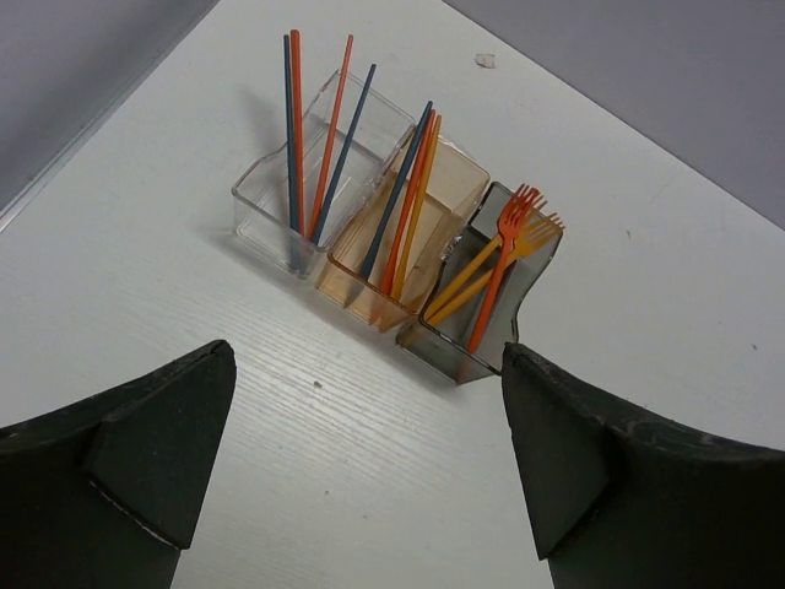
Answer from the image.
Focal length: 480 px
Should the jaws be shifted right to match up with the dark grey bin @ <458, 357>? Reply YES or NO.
YES
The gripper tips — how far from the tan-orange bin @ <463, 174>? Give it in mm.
320
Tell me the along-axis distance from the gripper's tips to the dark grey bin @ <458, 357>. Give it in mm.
119
